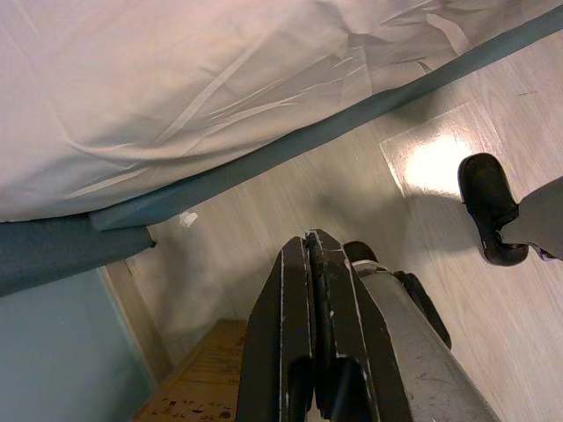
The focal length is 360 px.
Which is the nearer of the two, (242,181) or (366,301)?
(366,301)

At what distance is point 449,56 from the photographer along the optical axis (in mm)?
394

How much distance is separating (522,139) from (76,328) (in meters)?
0.837

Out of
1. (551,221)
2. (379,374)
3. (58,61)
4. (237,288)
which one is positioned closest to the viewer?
(379,374)

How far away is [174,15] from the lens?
275 mm

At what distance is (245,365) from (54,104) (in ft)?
1.087

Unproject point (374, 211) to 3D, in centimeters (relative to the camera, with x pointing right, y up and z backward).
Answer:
(16.3, -0.4, -65.1)

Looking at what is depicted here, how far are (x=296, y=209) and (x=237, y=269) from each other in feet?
0.568

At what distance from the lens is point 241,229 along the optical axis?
0.702 metres

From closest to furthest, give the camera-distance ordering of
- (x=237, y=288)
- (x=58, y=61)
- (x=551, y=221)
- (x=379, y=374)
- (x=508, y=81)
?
(x=379, y=374) → (x=58, y=61) → (x=551, y=221) → (x=508, y=81) → (x=237, y=288)

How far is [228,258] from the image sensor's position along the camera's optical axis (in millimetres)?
719

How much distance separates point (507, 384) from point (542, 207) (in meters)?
0.418

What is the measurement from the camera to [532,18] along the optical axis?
15.75 inches

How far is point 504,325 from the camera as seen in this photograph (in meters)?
0.632

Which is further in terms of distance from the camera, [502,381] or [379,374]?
[502,381]

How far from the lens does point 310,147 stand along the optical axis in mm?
631

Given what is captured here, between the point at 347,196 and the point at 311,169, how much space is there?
0.267 feet

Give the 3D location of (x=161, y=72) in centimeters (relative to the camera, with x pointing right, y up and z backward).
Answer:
(-9.7, 10.9, -28.3)

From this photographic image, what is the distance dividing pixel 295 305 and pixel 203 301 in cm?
71.4

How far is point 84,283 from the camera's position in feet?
2.236

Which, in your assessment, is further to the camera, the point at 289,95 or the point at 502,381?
the point at 502,381

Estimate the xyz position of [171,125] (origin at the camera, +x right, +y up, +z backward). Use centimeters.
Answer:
(-10.2, 7.6, -32.4)

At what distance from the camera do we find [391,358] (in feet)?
0.214
